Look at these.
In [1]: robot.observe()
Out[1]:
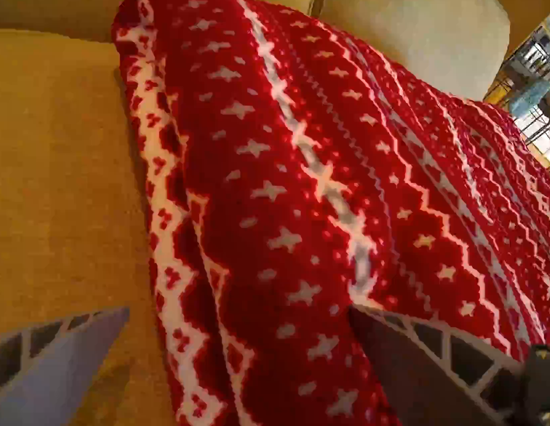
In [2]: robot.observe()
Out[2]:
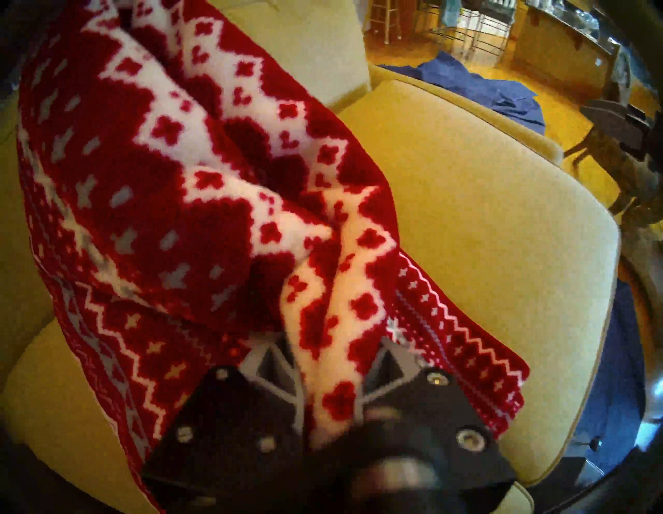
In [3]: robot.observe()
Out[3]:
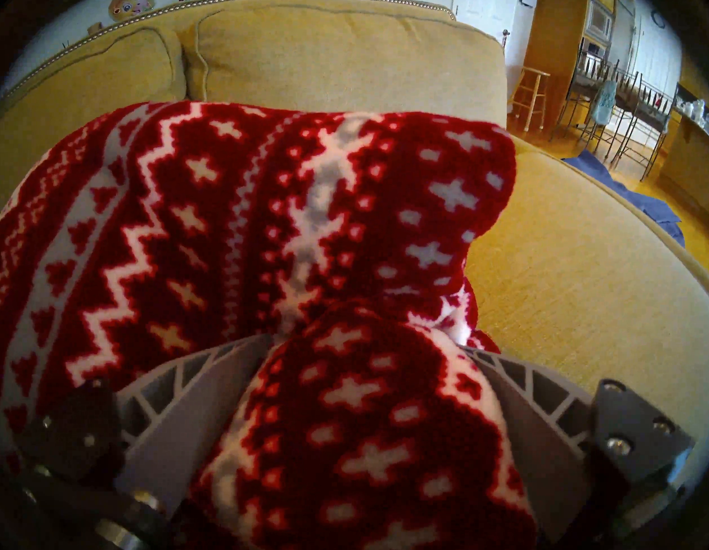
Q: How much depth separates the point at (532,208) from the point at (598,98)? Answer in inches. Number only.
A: 58.8
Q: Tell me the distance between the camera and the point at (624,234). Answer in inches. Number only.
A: 11.7
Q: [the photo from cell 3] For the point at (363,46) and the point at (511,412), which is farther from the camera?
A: point at (363,46)
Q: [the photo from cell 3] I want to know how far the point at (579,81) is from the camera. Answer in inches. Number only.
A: 77.2
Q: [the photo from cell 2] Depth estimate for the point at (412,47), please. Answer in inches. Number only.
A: 99.2
